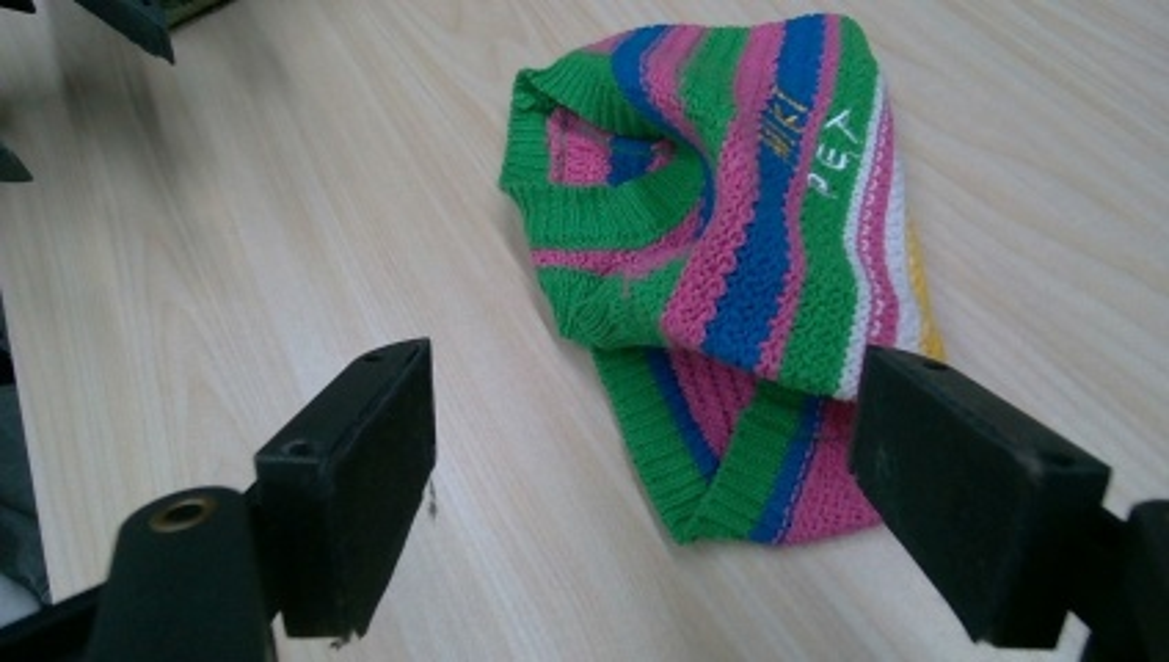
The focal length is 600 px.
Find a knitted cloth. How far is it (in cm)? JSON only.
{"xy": [723, 103], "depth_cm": 18.3}
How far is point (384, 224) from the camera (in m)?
0.246
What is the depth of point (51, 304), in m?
0.260
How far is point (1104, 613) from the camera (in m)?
0.061
